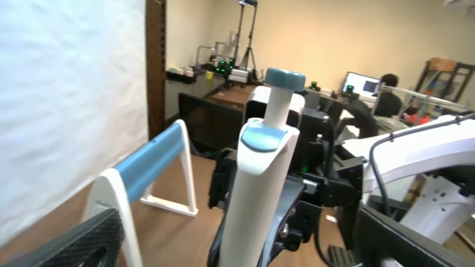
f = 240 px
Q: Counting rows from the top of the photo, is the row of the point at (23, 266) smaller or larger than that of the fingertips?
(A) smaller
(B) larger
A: B
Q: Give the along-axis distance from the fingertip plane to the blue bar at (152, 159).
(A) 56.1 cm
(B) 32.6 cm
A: B
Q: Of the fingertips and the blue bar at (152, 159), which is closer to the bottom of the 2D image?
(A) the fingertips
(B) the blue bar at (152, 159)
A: A
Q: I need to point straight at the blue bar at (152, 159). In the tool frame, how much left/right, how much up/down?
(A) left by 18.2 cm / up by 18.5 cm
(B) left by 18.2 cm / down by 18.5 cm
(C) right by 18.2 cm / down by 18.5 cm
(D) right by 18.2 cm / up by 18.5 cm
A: B
